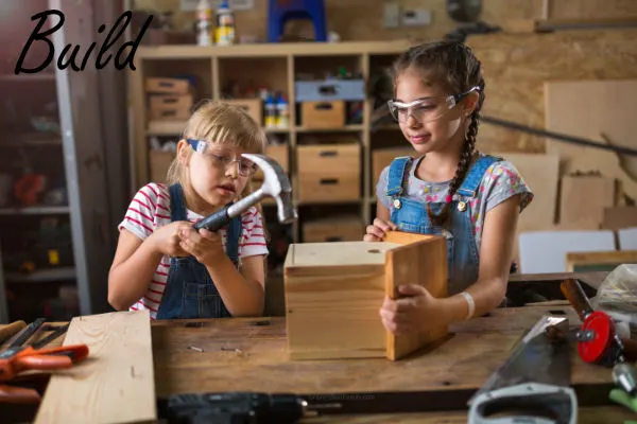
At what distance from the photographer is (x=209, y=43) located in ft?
13.4

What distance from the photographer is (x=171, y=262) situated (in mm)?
1652

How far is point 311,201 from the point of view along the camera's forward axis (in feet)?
13.6

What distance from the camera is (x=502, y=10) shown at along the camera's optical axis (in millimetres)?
4387

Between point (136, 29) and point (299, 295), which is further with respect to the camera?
point (136, 29)

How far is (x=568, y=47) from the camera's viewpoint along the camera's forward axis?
3.84m

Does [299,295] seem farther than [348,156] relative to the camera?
No

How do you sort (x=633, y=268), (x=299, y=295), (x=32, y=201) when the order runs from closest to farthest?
(x=299, y=295) → (x=633, y=268) → (x=32, y=201)

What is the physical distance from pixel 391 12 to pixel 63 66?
7.35 feet

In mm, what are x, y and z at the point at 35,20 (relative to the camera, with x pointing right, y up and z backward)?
(-1609, 1090, -3510)

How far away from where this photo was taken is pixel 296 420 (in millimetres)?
967

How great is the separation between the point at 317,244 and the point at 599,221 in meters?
3.08

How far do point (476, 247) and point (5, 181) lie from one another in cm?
307

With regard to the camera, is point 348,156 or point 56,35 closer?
point 56,35

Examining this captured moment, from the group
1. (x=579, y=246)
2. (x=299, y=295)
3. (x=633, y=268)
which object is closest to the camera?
(x=299, y=295)

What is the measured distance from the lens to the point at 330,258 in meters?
1.19

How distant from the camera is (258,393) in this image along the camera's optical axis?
3.22ft

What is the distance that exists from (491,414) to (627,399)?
24 centimetres

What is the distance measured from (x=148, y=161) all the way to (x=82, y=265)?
950mm

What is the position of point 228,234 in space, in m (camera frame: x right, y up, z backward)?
(-0.25, -0.06, -1.72)

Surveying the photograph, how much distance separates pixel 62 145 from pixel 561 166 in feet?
10.1

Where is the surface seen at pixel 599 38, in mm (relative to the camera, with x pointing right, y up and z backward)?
(1741, 1076, -3826)

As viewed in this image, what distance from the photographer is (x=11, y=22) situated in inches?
140
